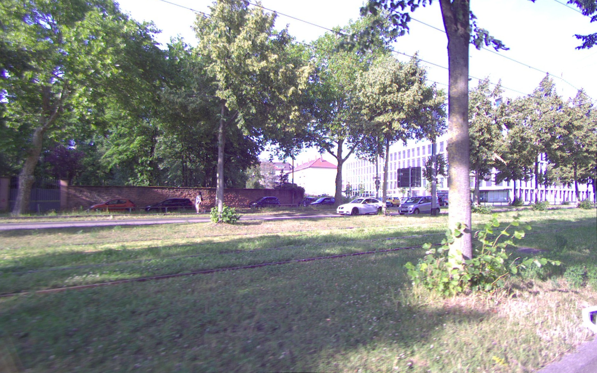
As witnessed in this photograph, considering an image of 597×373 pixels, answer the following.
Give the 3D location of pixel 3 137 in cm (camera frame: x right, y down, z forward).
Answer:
(-1766, -295, 1819)

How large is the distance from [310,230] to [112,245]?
6111 mm

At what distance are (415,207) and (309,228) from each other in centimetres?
1431

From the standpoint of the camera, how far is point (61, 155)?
126 ft

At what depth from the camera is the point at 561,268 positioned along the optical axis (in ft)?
17.1

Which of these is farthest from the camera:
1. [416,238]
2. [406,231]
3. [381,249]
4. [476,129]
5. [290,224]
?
[476,129]

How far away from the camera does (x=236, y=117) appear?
13370 millimetres

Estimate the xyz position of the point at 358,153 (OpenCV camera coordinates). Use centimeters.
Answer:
(817, -478, 4347)

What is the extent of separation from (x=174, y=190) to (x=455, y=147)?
34186mm

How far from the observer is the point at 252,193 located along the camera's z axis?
39.9 metres

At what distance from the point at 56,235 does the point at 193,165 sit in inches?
1318

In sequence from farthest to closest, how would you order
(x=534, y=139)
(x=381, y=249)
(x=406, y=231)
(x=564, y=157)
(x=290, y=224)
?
(x=564, y=157)
(x=534, y=139)
(x=290, y=224)
(x=406, y=231)
(x=381, y=249)

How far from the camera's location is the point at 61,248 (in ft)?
23.0

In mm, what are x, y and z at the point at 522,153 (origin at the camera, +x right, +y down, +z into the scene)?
(19119, -2937, 26379)

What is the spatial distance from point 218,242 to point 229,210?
5398 mm

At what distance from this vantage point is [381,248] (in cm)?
774

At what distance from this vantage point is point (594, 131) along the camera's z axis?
31.7 meters

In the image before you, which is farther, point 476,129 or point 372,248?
point 476,129

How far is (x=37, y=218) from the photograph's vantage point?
1646cm

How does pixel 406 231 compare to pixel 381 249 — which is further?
pixel 406 231

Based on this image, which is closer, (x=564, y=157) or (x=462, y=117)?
(x=462, y=117)

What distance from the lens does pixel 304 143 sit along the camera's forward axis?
3537 cm

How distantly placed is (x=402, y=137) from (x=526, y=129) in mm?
16243
